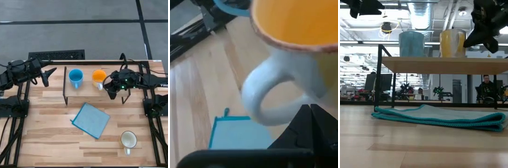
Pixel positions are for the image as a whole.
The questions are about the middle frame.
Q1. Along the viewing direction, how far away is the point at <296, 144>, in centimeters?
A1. 6.0 centimeters

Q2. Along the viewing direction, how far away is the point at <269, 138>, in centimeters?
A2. 32.9 centimeters

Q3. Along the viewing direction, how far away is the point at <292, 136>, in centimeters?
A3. 6.5 centimeters

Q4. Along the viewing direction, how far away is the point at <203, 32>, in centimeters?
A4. 61.5 centimeters

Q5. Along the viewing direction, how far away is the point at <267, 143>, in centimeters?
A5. 32.6 centimeters

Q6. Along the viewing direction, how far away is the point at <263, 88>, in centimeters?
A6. 9.4 centimeters

